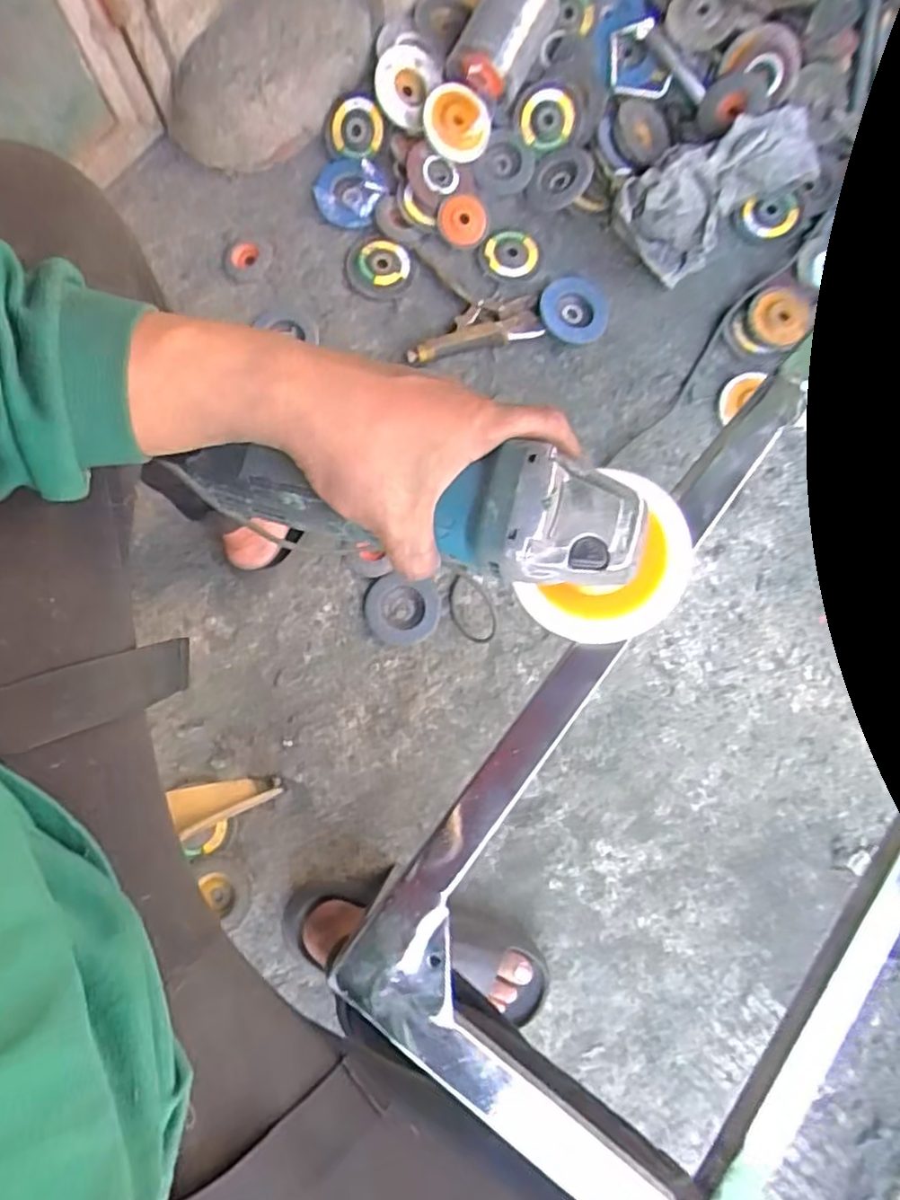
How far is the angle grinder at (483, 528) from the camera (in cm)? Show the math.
Opposite edges: (211, 509), (680, 509)
Real span ~ 24.6 cm
Span in the image = 680 - 211 = 469 px
Focal length ~ 670 px
Distance from the camera = focal length * real span / span in the image = 670 * 24.6 / 469 = 35.1 cm
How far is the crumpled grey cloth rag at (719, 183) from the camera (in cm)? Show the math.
Opposite edges: (630, 247), (808, 113)
Real span ~ 30.7 cm
Span in the image = sqrt((808 - 630)**2 + (247 - 113)**2) = 223 px
Distance from the camera = focal length * real span / span in the image = 670 * 30.7 / 223 = 92.2 cm
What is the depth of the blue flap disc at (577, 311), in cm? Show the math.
Opposite edges: (538, 311), (608, 311)
Real span ~ 9.7 cm
Span in the image = 608 - 538 = 70 px
Distance from the camera = focal length * real span / span in the image = 670 * 9.7 / 70 = 92.8 cm
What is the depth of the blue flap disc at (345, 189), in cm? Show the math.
Opposite edges: (311, 190), (388, 190)
Real span ~ 10.7 cm
Span in the image = 388 - 311 = 77 px
Distance from the camera = focal length * real span / span in the image = 670 * 10.7 / 77 = 93.1 cm
